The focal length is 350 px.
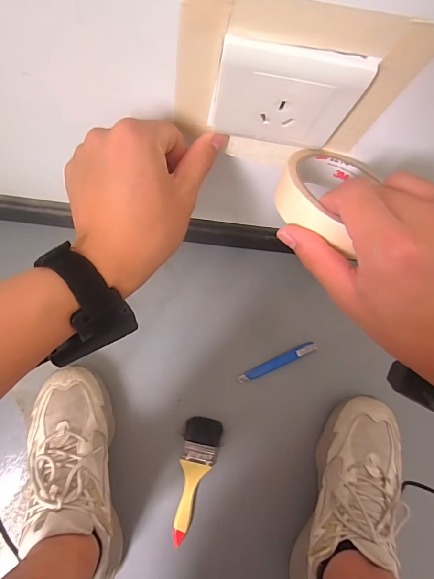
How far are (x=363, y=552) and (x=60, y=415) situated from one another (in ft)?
1.30

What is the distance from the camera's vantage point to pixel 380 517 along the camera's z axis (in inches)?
16.75

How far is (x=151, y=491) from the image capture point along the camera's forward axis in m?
0.51

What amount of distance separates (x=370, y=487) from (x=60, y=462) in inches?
15.12

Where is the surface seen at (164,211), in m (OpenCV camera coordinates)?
(-0.036, -0.054, 0.245)

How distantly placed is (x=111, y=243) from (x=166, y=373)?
34.5 centimetres

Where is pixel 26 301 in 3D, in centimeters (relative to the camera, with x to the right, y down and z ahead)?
(-10.5, 0.6, 19.5)

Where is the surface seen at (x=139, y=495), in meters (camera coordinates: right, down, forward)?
(-0.113, 0.298, 0.511)

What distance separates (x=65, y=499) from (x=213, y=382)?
9.23 inches

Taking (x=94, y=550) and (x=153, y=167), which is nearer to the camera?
(x=153, y=167)

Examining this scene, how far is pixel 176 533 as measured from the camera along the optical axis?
1.635ft

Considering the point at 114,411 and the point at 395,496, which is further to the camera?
the point at 114,411

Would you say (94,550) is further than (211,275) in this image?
No

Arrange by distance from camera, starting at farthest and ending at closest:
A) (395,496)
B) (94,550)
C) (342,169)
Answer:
(395,496) > (94,550) > (342,169)

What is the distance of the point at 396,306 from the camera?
0.20m

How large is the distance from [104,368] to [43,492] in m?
0.17

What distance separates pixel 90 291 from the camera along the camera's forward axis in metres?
0.22

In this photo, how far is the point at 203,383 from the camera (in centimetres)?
53.3

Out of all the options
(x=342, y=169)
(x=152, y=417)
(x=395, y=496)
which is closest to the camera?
(x=342, y=169)

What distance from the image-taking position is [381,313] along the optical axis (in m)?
0.20

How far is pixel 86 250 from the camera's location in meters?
0.23

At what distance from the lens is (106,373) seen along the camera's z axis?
532mm

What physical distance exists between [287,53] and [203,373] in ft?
1.41
